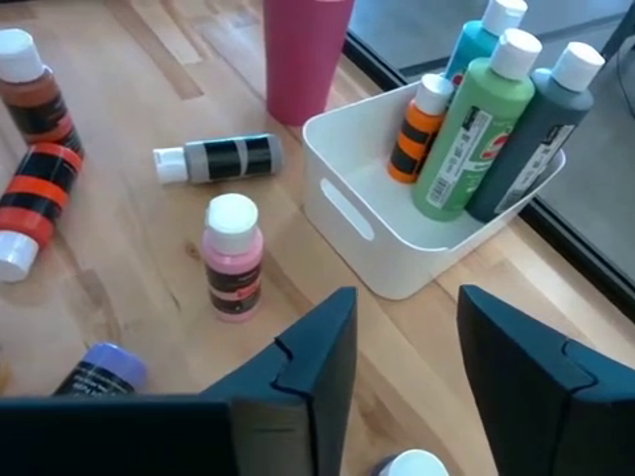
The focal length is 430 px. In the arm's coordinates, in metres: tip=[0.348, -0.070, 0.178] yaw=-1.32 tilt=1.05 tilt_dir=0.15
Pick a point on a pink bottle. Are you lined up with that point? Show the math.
Pink bottle: pixel (233, 238)
Where the gripper would land if lowered straight down: (336, 463)
Error right in the picture ~ -0.070 m
Error up in the picture ~ 0.084 m
Picture right, in the arm's axes = (cos(yaw), sin(yaw)) = (cos(-1.32), sin(-1.32)) = (0.248, -0.969)
Picture up, in the arm's axes = (-sin(yaw), cos(yaw)) = (0.969, 0.248)
Move = error right * picture right + error up * picture up = -0.070 * (0.248, -0.969) + 0.084 * (0.969, 0.248) = (0.064, 0.089) m
Target = tip + move = (0.348, -0.070) + (0.064, 0.089) = (0.412, 0.019) m
Length of the move = sqrt(0.064**2 + 0.089**2) = 0.110 m
Lined up (within 0.02 m)? 0.110 >= 0.02, so no
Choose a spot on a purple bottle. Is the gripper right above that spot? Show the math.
Purple bottle: pixel (109, 372)
Where the gripper would land if lowered straight down: (336, 463)
Error right in the picture ~ -0.128 m
Error up in the picture ~ 0.031 m
Picture right, in the arm's axes = (cos(yaw), sin(yaw)) = (cos(-1.32), sin(-1.32)) = (0.248, -0.969)
Picture up, in the arm's axes = (-sin(yaw), cos(yaw)) = (0.969, 0.248)
Move = error right * picture right + error up * picture up = -0.128 * (0.248, -0.969) + 0.031 * (0.969, 0.248) = (-0.002, 0.132) m
Target = tip + move = (0.348, -0.070) + (-0.002, 0.132) = (0.346, 0.062) m
Length of the move = sqrt((-0.002)**2 + 0.132**2) = 0.132 m
Lined up (within 0.02 m)? 0.132 >= 0.02, so no
